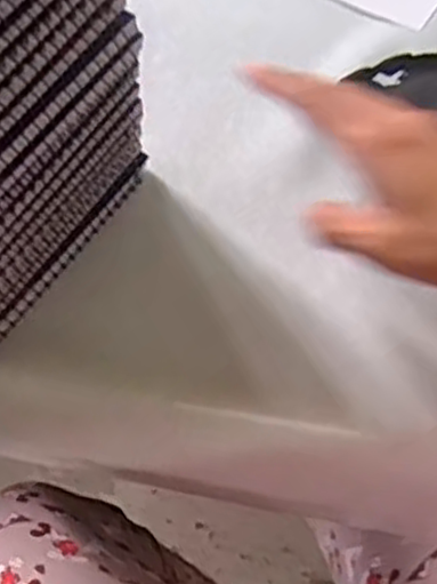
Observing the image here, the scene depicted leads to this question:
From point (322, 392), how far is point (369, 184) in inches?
4.11

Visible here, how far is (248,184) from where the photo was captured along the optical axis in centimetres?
42.6

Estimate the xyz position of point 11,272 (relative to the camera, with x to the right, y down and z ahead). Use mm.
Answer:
(-90, -9, 348)

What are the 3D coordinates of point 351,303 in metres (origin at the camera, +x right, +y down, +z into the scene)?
(0.066, 0.005, 0.396)

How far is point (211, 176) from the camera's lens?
1.404 feet

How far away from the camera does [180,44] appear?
0.47 metres

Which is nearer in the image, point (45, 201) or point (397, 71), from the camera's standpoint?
point (45, 201)

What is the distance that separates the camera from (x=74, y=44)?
298 millimetres

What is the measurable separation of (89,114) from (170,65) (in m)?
0.15

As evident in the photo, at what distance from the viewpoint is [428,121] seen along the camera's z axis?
0.33 meters

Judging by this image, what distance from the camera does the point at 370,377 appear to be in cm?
38.0

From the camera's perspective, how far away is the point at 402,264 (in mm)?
320

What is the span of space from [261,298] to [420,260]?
0.332 ft

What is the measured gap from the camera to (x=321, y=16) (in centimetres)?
48.2

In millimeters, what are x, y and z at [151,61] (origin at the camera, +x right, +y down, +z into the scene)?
(-40, -136, 461)

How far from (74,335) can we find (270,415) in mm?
99

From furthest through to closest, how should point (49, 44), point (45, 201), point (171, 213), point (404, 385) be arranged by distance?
point (171, 213)
point (404, 385)
point (45, 201)
point (49, 44)

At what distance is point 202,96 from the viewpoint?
0.45m

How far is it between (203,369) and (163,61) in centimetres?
19.2

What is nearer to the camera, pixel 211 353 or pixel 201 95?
pixel 211 353

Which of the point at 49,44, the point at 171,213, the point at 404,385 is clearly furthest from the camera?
the point at 171,213

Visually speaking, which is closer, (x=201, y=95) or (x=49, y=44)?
(x=49, y=44)
